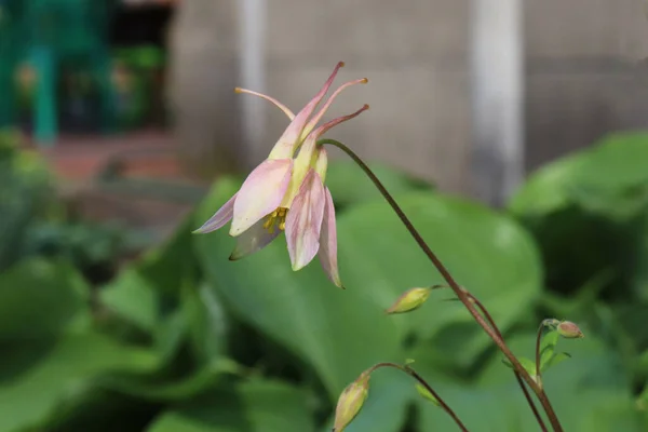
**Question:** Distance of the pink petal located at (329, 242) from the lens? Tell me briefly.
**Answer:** 0.343m or so.

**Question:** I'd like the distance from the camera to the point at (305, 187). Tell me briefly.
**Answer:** Roughly 0.342m from the viewpoint.

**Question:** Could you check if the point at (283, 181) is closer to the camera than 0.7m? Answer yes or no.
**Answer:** Yes.

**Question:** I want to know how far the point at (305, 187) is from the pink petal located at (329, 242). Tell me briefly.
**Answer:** Close to 0.015m.

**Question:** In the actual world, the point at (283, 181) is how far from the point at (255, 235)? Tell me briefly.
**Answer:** Close to 0.020m.

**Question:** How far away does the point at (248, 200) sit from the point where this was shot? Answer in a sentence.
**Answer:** That's 0.337m.

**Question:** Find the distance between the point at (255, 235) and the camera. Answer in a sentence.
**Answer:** It's roughly 0.355m from the lens.

